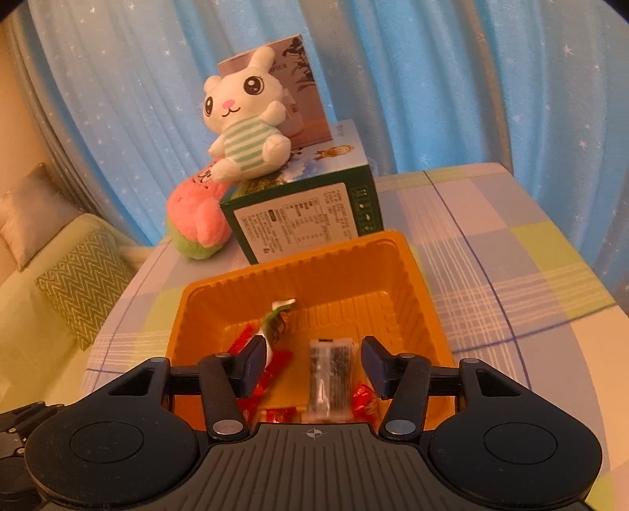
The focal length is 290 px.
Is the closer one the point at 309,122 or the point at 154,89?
the point at 309,122

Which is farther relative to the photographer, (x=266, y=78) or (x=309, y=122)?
(x=309, y=122)

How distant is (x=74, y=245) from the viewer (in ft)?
3.14

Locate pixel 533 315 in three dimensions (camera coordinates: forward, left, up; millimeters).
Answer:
(255, -241, -47)

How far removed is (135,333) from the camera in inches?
16.88

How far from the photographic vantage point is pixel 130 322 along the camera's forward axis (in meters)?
0.45

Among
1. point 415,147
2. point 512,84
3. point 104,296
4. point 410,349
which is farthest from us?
point 104,296

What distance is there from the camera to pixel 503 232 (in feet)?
1.17

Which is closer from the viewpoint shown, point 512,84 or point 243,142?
point 243,142

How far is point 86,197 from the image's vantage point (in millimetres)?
1099

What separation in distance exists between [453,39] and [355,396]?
24.36 inches

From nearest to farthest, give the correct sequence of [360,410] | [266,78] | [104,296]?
[360,410], [266,78], [104,296]

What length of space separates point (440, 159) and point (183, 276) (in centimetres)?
61.4

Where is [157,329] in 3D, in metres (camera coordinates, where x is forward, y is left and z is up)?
(0.420, 0.251, -0.092)

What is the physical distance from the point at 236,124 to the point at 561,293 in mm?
456

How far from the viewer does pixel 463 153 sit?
57.2 centimetres

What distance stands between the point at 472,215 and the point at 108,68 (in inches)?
44.61

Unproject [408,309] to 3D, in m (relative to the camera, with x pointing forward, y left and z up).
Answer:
(0.269, -0.090, -0.035)

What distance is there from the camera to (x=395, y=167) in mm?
595

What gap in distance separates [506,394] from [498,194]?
1.536ft

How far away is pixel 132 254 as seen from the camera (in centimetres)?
112.9

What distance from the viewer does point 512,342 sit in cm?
24.6

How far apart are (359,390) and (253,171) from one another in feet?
0.97
